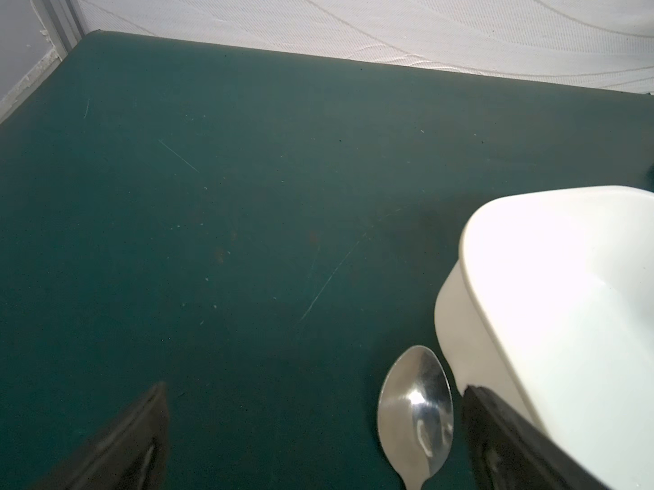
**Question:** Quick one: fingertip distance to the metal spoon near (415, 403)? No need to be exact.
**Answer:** Around 7 cm

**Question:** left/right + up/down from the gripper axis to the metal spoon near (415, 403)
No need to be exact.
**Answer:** 4 cm to the right, then 4 cm down

